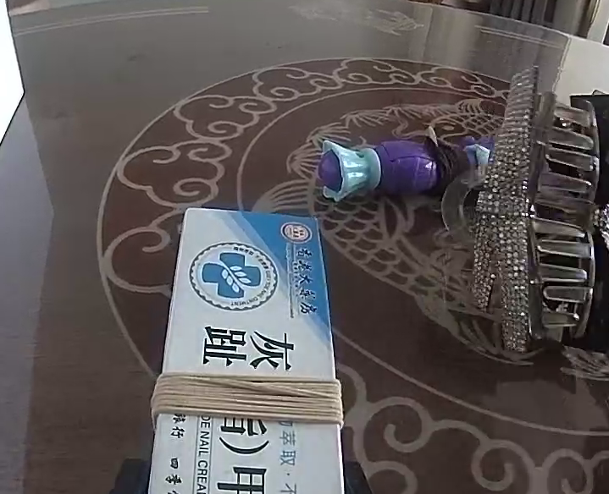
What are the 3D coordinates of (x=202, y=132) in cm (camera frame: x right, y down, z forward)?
(-5.1, -6.1, 26.6)

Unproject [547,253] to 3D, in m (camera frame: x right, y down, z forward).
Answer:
(0.079, -0.001, 0.158)

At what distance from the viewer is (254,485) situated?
101mm

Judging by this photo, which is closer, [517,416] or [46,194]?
[517,416]

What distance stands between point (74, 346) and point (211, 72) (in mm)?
226

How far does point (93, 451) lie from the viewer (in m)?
0.131

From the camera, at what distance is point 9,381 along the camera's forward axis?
14.4cm

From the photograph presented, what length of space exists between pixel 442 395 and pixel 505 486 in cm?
3.6

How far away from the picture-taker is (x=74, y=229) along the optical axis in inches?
7.90

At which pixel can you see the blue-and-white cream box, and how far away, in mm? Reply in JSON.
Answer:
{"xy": [241, 435], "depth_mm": 109}

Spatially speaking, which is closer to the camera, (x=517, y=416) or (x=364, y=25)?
(x=517, y=416)

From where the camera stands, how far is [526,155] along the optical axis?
0.159 meters

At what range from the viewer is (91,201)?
0.705 feet

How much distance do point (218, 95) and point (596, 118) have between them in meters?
0.210

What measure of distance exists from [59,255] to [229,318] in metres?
0.096

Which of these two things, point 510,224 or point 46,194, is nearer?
point 510,224

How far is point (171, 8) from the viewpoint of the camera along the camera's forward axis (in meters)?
0.446

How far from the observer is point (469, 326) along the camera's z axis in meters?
0.182
